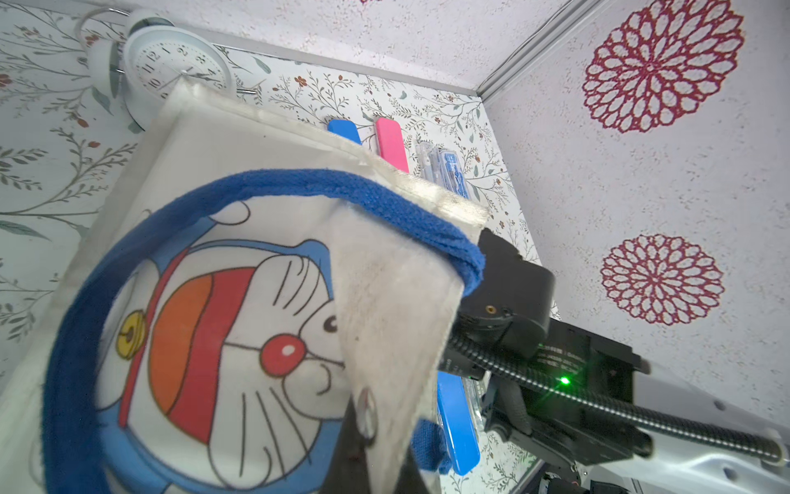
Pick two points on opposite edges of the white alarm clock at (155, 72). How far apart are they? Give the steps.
Physical span ≈ 10.3 cm
Opposite edges: (126, 107), (190, 32)
Apparent span = √((190 − 126)² + (107 − 32)²) = 99 px
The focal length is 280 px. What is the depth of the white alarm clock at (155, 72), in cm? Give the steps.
Depth = focal length × physical span ÷ apparent span = 280 × 10.3 ÷ 99 = 29.1 cm
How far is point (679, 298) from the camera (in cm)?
53.0
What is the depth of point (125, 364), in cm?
11.9
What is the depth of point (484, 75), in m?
0.702
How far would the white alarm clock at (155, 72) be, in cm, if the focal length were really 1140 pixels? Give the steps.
Depth = focal length × physical span ÷ apparent span = 1140 × 10.3 ÷ 99 = 118.6 cm
